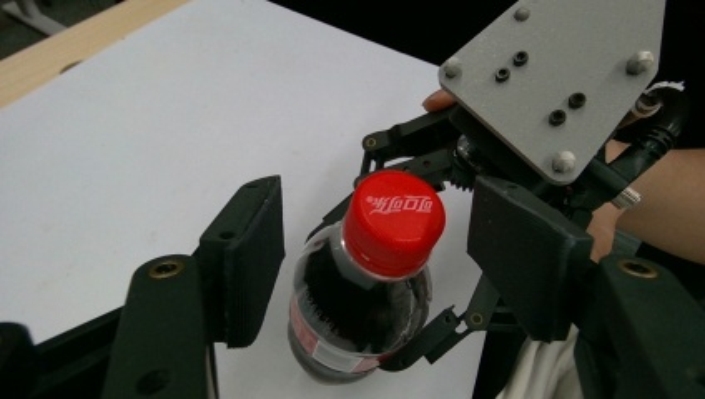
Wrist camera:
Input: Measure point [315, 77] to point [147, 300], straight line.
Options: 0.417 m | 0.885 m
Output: 0.417 m
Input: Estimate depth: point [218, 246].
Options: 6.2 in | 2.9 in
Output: 2.9 in
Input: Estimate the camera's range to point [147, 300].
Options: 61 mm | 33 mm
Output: 61 mm
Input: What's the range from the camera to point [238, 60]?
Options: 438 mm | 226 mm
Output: 438 mm
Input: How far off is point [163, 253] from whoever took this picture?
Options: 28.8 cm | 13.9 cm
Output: 28.8 cm
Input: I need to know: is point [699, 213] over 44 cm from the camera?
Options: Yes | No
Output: No
